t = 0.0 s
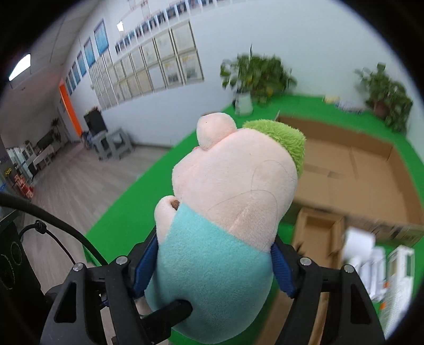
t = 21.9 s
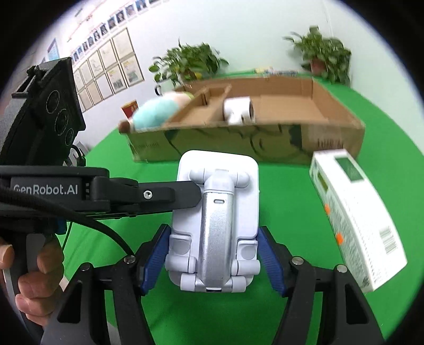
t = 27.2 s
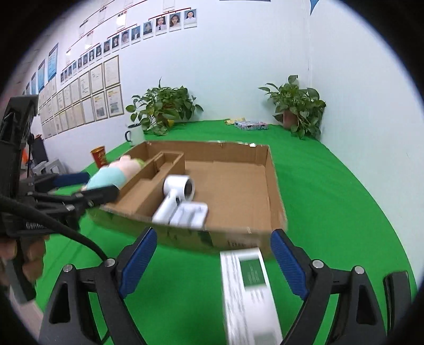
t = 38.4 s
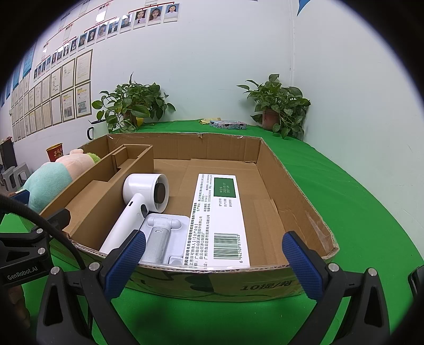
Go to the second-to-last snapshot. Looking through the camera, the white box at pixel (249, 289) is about 0.17 m away.
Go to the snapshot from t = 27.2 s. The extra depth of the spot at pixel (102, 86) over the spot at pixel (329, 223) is 0.89 m.
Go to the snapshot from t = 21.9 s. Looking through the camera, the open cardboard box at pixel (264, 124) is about 0.19 m away.
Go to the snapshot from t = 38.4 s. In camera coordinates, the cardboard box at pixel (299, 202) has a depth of 0.19 m.
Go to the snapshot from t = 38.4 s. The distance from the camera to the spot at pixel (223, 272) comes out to 0.09 m.
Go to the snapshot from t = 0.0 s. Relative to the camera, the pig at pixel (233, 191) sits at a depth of 0.09 m.
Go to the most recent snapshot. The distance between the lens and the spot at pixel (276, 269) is 0.09 m.
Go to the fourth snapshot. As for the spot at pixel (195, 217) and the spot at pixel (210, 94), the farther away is the spot at pixel (210, 94).
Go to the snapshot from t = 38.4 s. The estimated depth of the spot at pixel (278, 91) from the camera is 0.79 m.
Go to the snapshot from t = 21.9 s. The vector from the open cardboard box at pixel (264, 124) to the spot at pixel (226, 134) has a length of 0.06 m.
